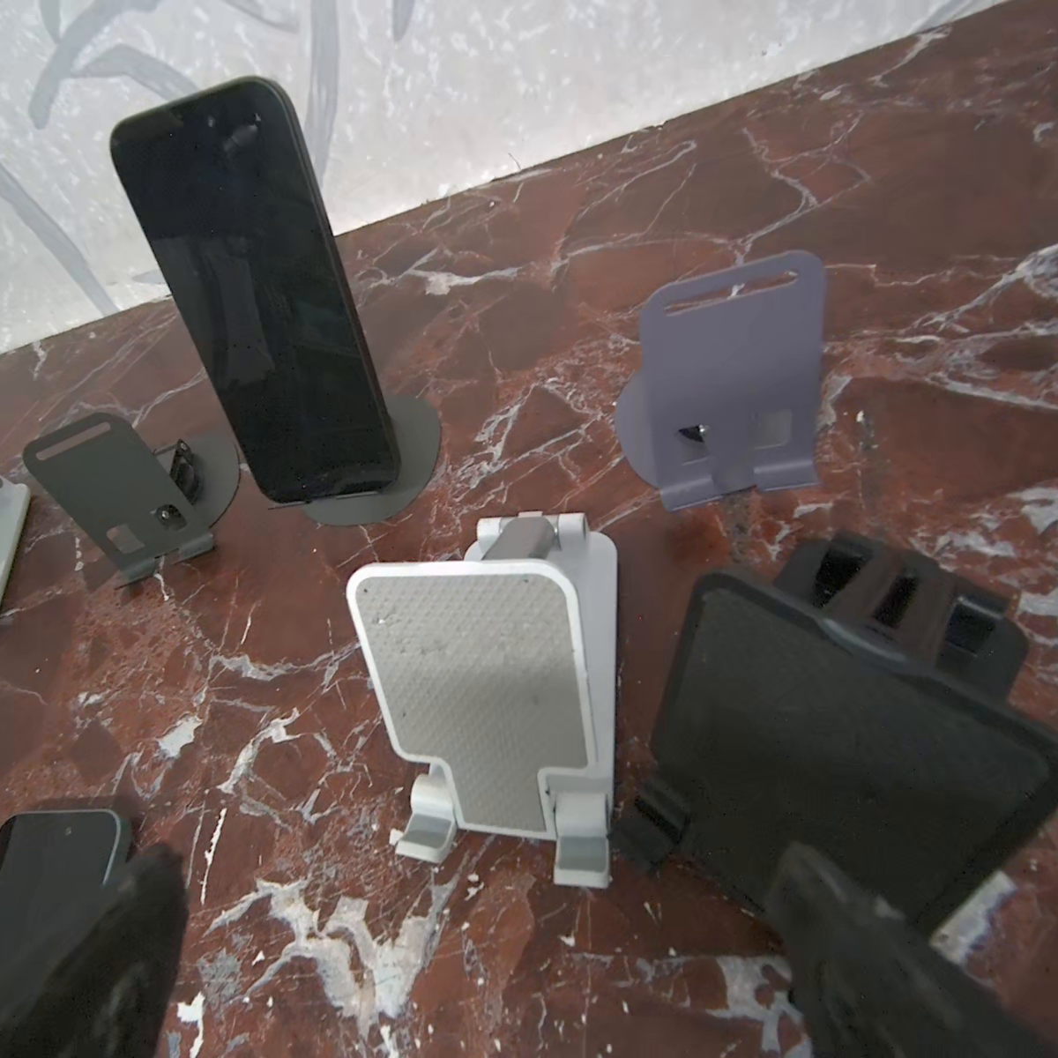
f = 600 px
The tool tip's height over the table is 0.120 m.
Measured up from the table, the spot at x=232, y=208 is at 0.137 m.
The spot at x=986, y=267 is 0.000 m above the table.
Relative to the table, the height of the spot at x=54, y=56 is 0.148 m.
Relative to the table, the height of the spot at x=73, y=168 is 0.089 m.
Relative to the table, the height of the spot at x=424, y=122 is 0.034 m.
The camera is 0.221 m above the table.
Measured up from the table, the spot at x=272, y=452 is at 0.055 m.
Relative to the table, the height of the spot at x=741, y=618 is 0.092 m.
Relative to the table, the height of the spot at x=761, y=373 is 0.054 m.
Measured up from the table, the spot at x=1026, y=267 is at 0.000 m.
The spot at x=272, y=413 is 0.071 m above the table.
